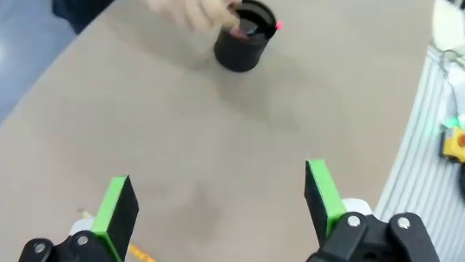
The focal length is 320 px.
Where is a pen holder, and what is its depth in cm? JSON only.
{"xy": [237, 49], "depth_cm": 47.5}
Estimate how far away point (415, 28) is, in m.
0.652
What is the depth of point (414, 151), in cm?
67.8
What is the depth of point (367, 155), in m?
0.514
